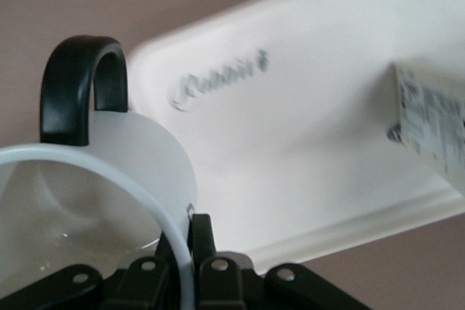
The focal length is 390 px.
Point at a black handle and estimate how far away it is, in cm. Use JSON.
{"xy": [81, 88], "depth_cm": 12.2}
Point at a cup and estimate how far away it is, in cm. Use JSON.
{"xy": [21, 229], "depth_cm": 17.0}
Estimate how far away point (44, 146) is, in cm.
11.8
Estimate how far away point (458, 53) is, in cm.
29.5
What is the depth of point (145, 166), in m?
0.131
